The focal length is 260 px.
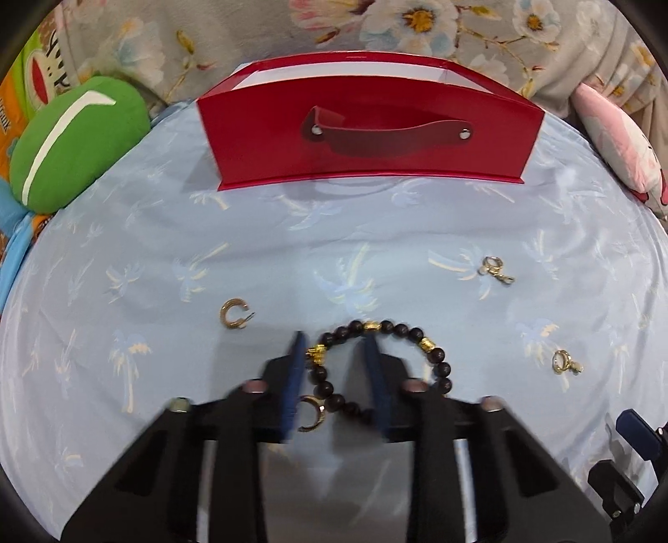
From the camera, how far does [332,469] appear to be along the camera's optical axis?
89mm

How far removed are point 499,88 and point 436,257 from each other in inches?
10.23

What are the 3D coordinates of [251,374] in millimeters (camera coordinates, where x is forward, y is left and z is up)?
(118, 42, -52)

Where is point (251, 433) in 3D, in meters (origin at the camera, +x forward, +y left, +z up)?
(0.058, 0.023, -0.045)

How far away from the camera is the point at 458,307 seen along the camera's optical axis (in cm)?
13.6

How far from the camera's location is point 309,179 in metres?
0.217

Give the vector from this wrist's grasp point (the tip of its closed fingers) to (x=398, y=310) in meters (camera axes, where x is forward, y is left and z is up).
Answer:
(0.007, -0.036, 0.013)

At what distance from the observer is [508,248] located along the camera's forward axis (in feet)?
0.532

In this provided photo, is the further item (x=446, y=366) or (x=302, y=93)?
(x=302, y=93)

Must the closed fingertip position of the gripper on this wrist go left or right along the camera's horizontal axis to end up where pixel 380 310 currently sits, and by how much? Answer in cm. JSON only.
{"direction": "right", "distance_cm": 2.5}

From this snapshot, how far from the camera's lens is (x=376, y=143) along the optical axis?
169 millimetres

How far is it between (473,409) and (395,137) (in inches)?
6.76

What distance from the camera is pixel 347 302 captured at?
141 millimetres

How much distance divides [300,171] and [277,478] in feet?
0.728

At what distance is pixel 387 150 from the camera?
0.179 m

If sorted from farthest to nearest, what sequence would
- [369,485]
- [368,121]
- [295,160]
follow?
[295,160], [368,121], [369,485]

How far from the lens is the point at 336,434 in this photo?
0.327 feet

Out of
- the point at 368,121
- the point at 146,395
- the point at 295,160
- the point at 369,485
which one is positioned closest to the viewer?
the point at 369,485

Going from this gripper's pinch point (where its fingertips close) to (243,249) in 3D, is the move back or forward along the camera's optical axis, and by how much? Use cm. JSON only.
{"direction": "forward", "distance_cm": 3.8}

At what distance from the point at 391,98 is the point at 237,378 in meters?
0.213

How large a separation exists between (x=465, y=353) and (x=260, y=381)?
0.103 m

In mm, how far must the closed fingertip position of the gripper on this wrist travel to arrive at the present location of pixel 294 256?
59

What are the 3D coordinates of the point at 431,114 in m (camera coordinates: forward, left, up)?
(0.171, -0.080, 0.128)

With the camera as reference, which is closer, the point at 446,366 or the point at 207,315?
the point at 446,366

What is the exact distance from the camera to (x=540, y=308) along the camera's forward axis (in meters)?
0.130

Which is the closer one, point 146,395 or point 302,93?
point 146,395

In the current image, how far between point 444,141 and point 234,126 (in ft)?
0.584
